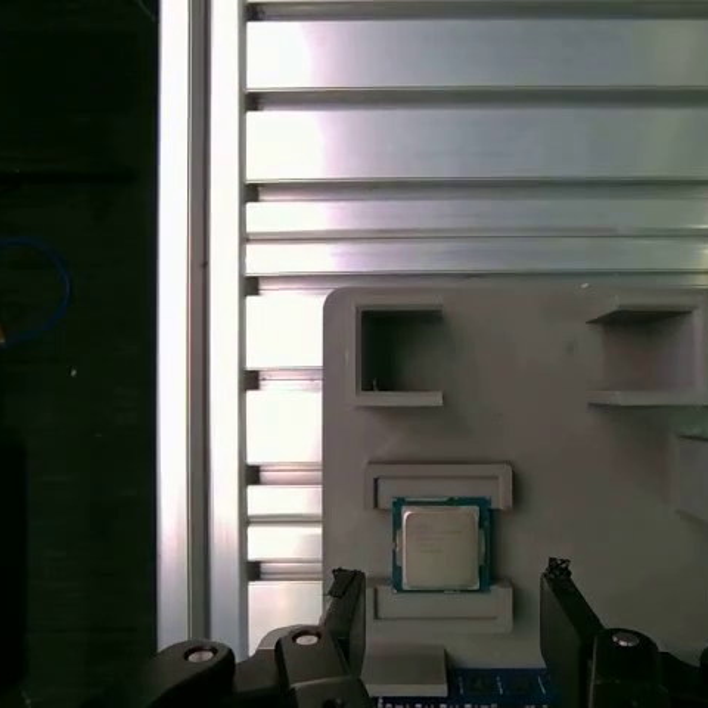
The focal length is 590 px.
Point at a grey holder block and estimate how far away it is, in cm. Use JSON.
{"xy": [388, 480], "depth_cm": 22.8}
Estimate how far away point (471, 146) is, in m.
0.249
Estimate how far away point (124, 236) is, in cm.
110.3
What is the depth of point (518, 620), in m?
0.236
